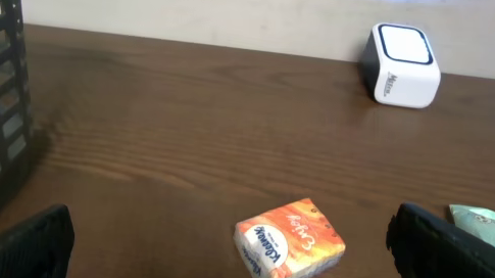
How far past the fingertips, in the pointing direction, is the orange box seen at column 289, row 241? 10.2 centimeters.
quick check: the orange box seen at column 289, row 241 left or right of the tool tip Right.
